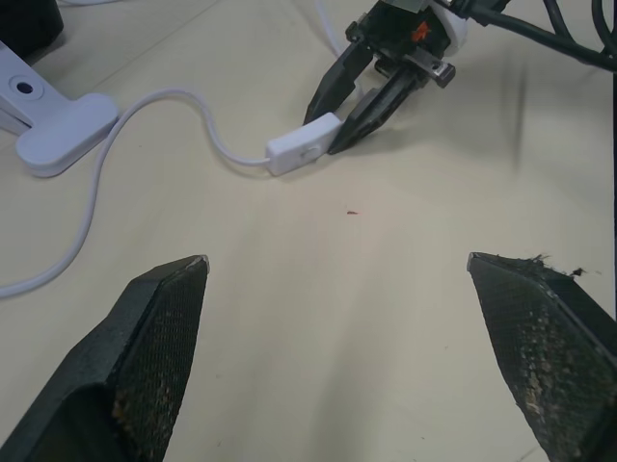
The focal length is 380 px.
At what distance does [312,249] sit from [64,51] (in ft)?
0.96

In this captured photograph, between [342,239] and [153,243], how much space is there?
0.11 metres

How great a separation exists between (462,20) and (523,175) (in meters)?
0.12

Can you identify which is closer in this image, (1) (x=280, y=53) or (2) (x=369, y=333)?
(2) (x=369, y=333)

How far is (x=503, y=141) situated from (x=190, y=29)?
0.991 feet

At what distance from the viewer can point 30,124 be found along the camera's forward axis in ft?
0.84

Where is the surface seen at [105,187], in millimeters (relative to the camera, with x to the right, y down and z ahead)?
(-134, -30, 250)

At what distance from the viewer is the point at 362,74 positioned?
31.4 centimetres

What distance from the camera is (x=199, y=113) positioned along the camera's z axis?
0.960 feet

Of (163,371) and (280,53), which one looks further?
(280,53)

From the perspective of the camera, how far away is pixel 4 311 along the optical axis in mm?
196

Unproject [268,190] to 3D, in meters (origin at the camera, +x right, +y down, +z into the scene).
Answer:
(-0.026, -0.028, 0.252)

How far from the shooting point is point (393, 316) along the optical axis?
0.21 metres

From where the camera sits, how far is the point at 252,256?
22.3 cm

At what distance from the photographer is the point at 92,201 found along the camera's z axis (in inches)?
9.51

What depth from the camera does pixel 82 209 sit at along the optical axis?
0.24 metres

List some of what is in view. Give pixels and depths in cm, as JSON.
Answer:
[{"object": "switch", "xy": [304, 157], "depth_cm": 26.2}]

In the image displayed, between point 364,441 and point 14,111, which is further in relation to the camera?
point 14,111
